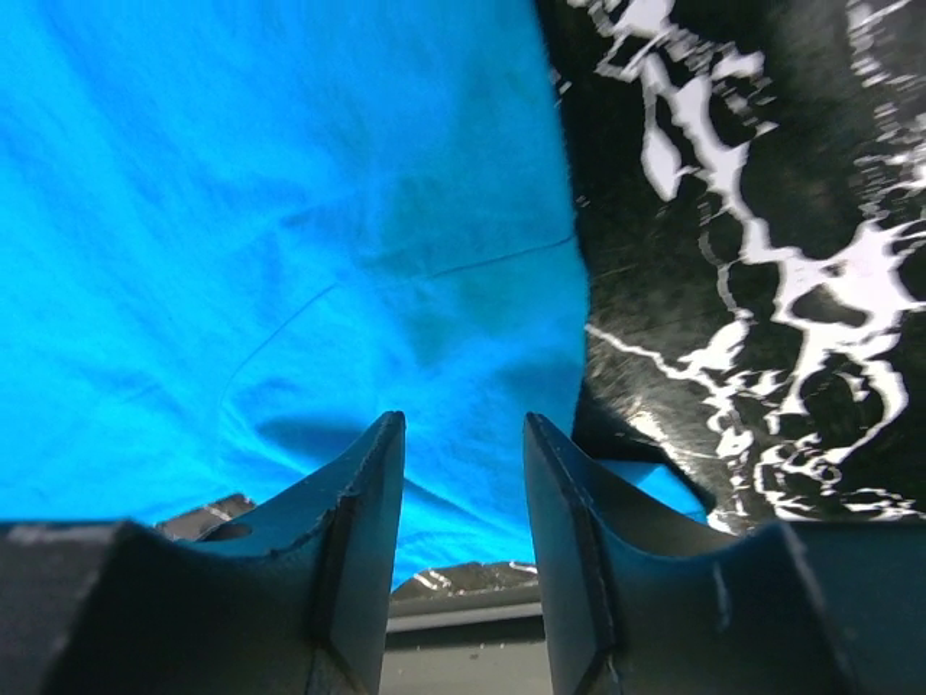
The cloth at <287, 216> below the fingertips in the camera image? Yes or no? no
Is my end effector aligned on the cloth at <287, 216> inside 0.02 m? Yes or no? no
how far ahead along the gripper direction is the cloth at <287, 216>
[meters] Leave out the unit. 0.047
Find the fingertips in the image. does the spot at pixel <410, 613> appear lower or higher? lower
